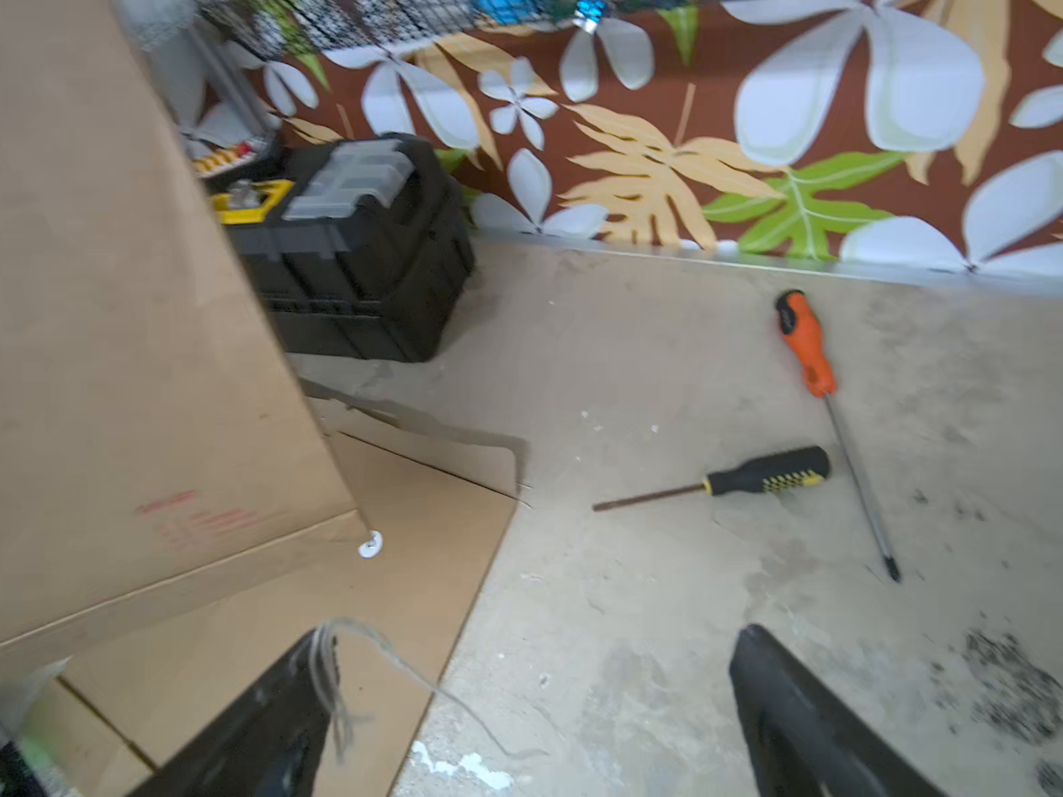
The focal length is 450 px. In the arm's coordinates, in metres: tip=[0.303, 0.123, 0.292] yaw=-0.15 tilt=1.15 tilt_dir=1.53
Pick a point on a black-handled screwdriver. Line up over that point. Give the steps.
Black-handled screwdriver: at (792, 469)
Going straight down, the gripper lands at: (627, 739)
Offset right in the picture ≈ 0.152 m
Offset up in the picture ≈ 0.161 m
Picture right, in the arm's axes = (cos(yaw), sin(yaw)) = (cos(-0.15), sin(-0.15)) = (0.989, -0.149)
Picture up, in the arm's axes = (-sin(yaw), cos(yaw)) = (0.149, 0.989)
Move = offset right × picture right + offset up × picture up = 0.152 × (0.989, -0.149) + 0.161 × (0.149, 0.989) = (0.174, 0.137) m
Target = tip + move = (0.303, 0.123) + (0.174, 0.137) = (0.477, 0.260) m
Length of the move = √(0.174² + 0.137²) = 0.221 m
Already lined up (within 0.02 m)? 0.221 ≥ 0.02, so no
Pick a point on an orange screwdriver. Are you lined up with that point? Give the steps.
Orange screwdriver: at (801, 327)
Going straight down, the gripper lands at: (627, 739)
Offset right in the picture ≈ 0.200 m
Offset up in the picture ≈ 0.292 m
Picture right, in the arm's axes = (cos(yaw), sin(yaw)) = (cos(-0.15), sin(-0.15)) = (0.989, -0.149)
Picture up, in the arm's axes = (-sin(yaw), cos(yaw)) = (0.149, 0.989)
Move = offset right × picture right + offset up × picture up = 0.200 × (0.989, -0.149) + 0.292 × (0.149, 0.989) = (0.241, 0.259) m
Target = tip + move = (0.303, 0.123) + (0.241, 0.259) = (0.544, 0.382) m
Length of the move = √(0.241² + 0.259²) = 0.354 m
Lined up (within 0.02 m)? 0.354 ≥ 0.02, so no
